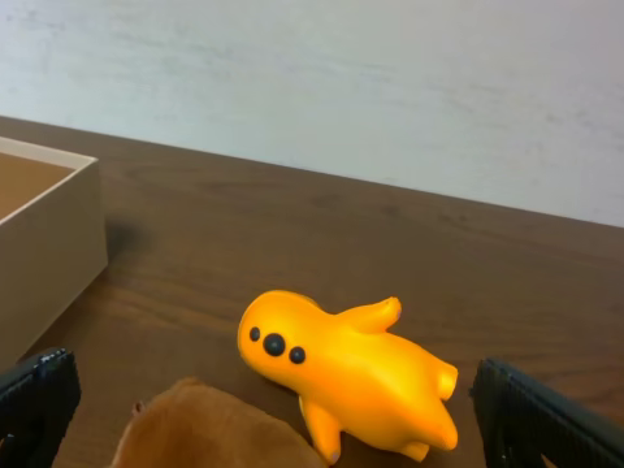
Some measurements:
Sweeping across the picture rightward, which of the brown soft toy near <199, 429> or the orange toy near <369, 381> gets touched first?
the brown soft toy
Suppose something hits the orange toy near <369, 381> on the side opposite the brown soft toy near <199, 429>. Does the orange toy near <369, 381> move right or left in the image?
left
